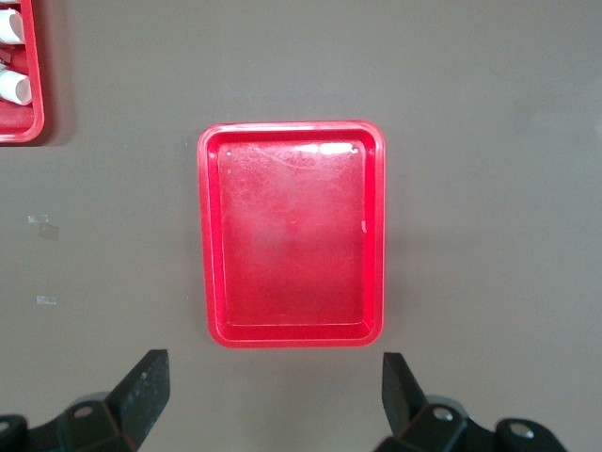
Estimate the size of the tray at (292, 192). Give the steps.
True size ≈ 33.2 cm
Opposite edges: (290, 122), (294, 345)
Size in the image = √((294 − 290)² + (345 − 122)²) = 223 px
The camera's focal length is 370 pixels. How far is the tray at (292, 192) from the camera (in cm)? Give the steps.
Distance = focal length × true size ÷ size in the image = 370 × 33.2 ÷ 223 = 55.1 cm
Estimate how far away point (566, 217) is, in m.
0.548
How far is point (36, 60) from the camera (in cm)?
50.2
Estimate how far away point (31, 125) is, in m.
0.530
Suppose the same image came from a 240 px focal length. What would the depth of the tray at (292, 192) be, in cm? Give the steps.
Distance = focal length × true size ÷ size in the image = 240 × 33.2 ÷ 223 = 35.7 cm
